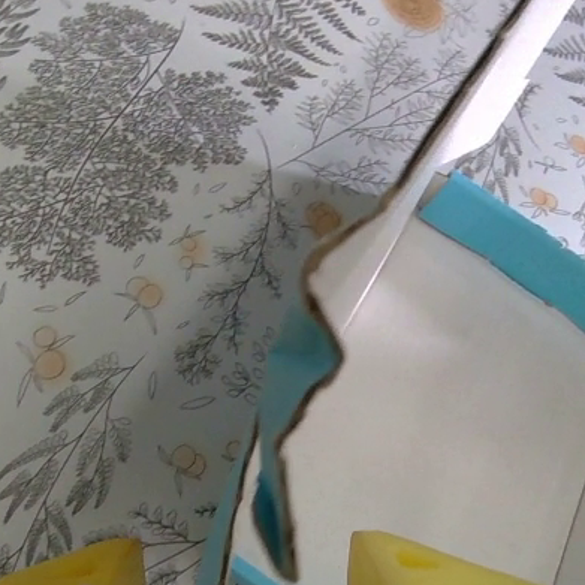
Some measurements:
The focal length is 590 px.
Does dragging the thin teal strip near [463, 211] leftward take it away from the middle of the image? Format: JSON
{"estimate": "no"}

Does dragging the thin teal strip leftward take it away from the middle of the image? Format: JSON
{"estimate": "no"}

